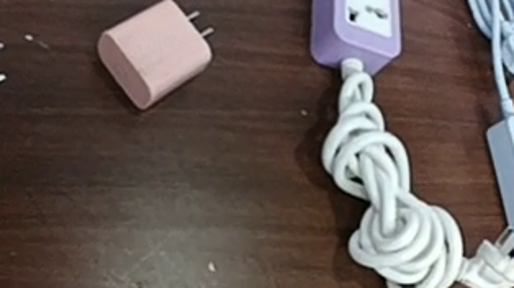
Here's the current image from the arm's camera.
On a mirror-reversed display of this view, which side of the pink plug would the blue strip show up on, left or right?

Left.

If this were one lens of a stereo pair, which would show the larger disparity between left and right images: the blue strip or the pink plug?

The pink plug.

Shifting the pink plug which way, left or right in the camera view, would widen the horizontal gap between it and the blue strip?

Left.

In a depth map from this camera where larger values mean farther, would the blue strip have a larger value than the pink plug?

Yes.

